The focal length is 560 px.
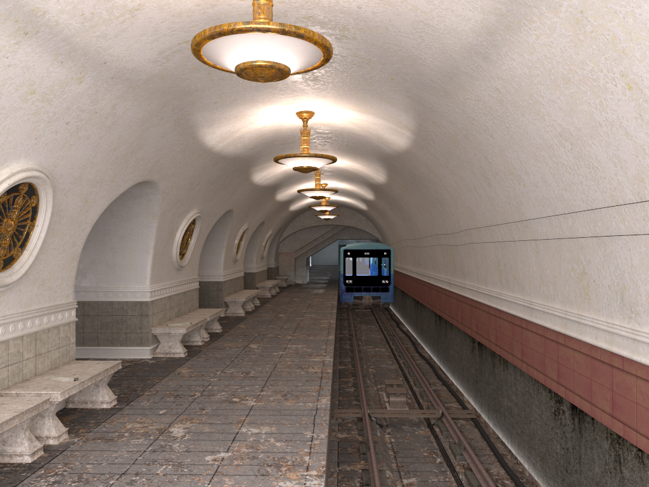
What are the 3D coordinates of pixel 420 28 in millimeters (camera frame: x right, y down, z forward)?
(828, -1855, 4845)

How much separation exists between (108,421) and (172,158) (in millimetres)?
3854

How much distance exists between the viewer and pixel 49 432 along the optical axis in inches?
211

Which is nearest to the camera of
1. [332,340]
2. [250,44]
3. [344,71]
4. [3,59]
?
[250,44]

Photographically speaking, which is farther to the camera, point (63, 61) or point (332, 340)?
point (332, 340)

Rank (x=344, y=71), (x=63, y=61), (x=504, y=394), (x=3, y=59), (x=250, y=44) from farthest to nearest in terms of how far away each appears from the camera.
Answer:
(x=504, y=394), (x=344, y=71), (x=63, y=61), (x=3, y=59), (x=250, y=44)

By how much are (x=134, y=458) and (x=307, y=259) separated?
27.1 meters

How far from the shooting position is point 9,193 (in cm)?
561

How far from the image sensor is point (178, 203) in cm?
992

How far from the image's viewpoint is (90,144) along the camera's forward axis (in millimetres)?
5989

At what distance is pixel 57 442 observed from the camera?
17.6 ft

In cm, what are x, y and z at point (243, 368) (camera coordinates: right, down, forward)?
(-126, 194, 876)

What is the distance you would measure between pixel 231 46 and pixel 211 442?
3.64 metres

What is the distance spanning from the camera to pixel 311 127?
995 cm

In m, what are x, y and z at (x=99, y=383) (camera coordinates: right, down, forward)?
(-2.65, 1.65, 6.62)

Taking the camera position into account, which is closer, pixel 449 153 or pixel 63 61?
pixel 63 61

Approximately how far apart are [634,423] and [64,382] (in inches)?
207

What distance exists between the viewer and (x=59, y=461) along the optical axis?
4.92 m

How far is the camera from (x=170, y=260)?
10689 millimetres

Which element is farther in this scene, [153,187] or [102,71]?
[153,187]

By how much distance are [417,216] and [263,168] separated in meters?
3.95

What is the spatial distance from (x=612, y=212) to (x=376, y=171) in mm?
8968

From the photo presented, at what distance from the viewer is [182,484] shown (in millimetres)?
4420
